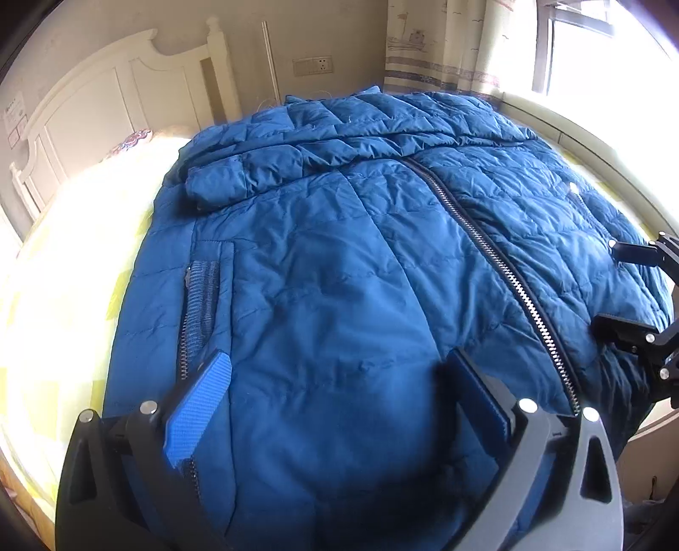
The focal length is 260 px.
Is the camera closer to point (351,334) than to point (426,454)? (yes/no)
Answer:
no
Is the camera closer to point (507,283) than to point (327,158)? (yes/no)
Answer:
yes
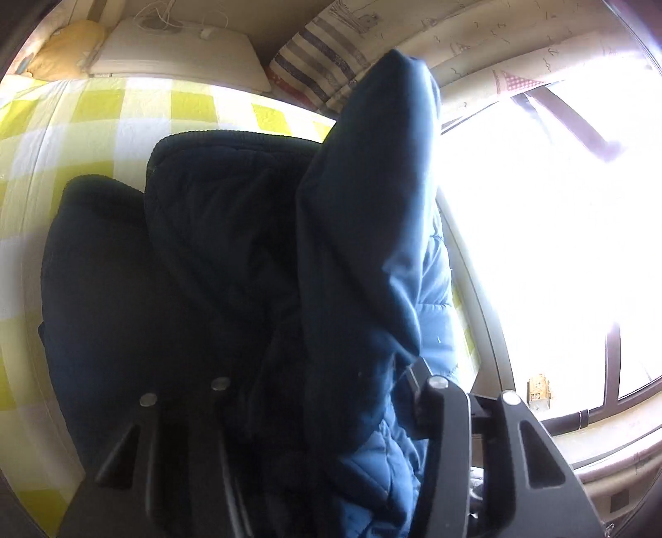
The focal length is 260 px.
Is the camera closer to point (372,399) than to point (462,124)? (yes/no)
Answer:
yes
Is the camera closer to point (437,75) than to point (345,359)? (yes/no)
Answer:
no
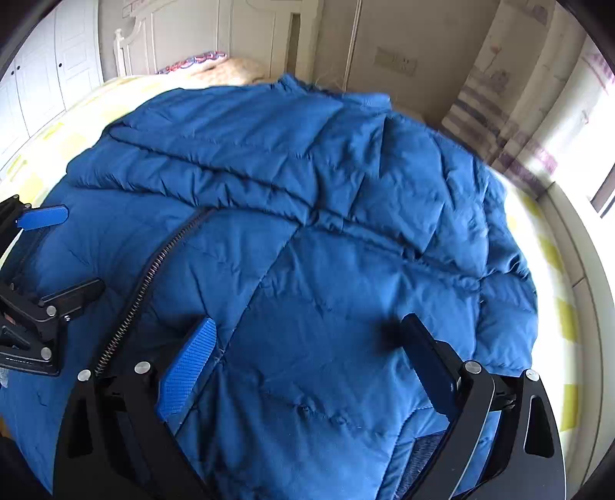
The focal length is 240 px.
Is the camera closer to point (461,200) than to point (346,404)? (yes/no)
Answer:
no
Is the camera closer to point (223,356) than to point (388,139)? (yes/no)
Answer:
yes
